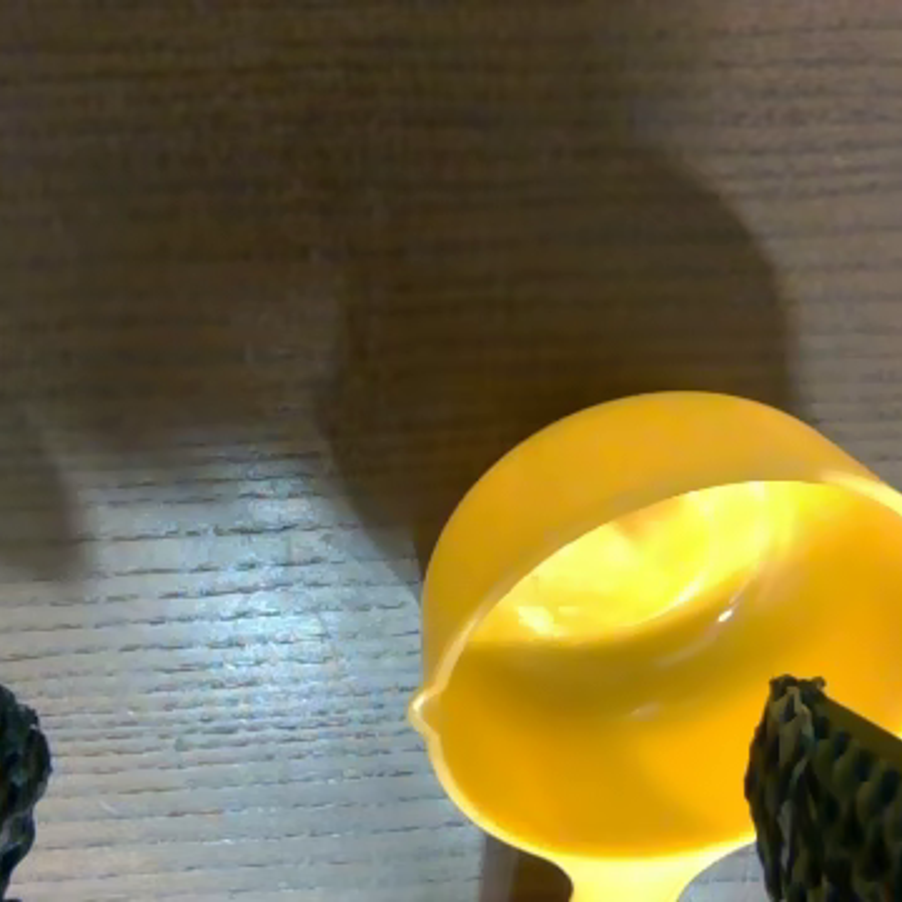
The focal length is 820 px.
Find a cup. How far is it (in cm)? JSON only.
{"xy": [680, 554], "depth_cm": 12.1}
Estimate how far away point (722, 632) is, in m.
0.125
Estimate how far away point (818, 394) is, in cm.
11.9
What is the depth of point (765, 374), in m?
0.117
